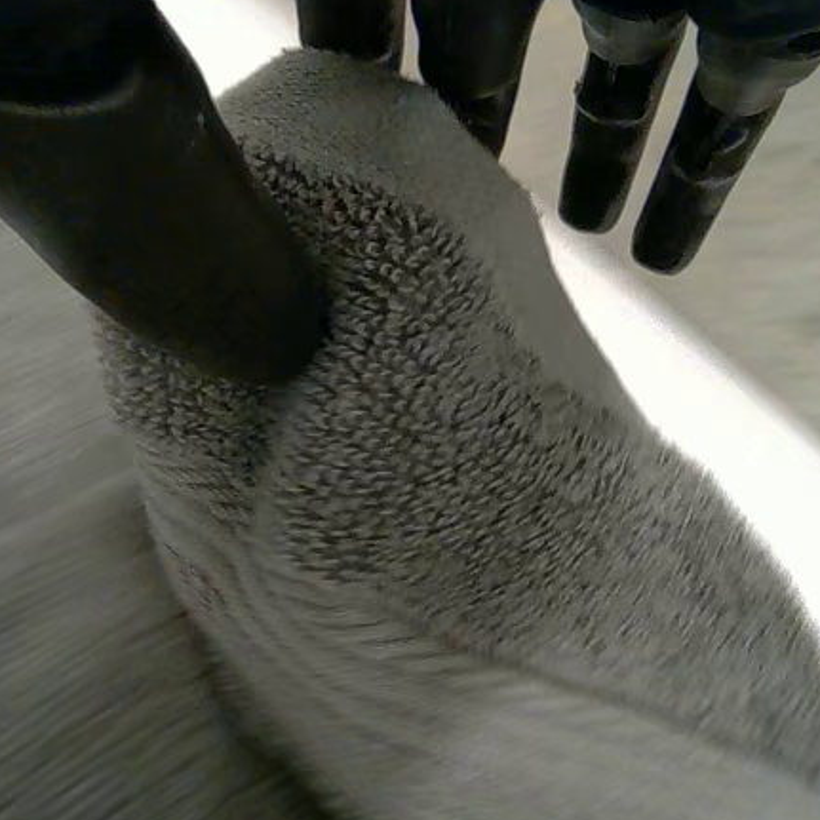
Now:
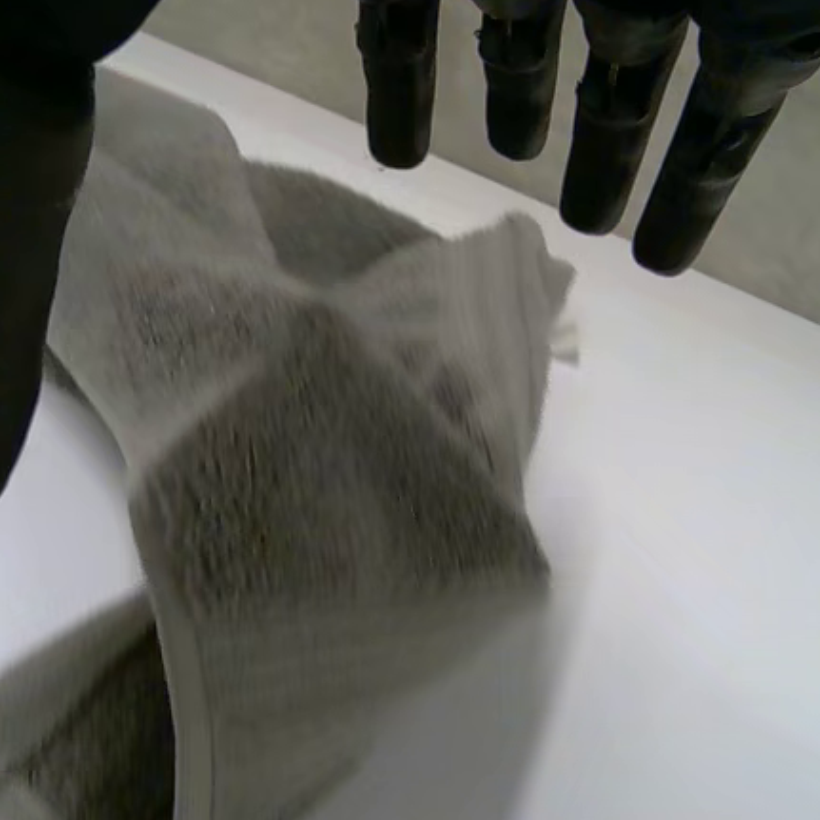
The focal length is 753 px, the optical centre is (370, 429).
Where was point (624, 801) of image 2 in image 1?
out of view
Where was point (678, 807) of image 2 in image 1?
out of view
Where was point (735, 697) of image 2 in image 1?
out of view
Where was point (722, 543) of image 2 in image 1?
out of view
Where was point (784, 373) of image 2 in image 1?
out of view
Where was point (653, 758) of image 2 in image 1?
out of view
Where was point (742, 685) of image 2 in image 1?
out of view
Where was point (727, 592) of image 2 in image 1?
out of view
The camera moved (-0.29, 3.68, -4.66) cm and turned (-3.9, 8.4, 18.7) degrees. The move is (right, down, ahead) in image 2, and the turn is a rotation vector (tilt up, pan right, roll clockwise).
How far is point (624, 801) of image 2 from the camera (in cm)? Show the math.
In image 1: out of view, so can't triangulate
Depth ≈ 19.2 cm
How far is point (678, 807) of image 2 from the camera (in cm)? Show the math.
In image 1: out of view, so can't triangulate
Depth ≈ 19.4 cm
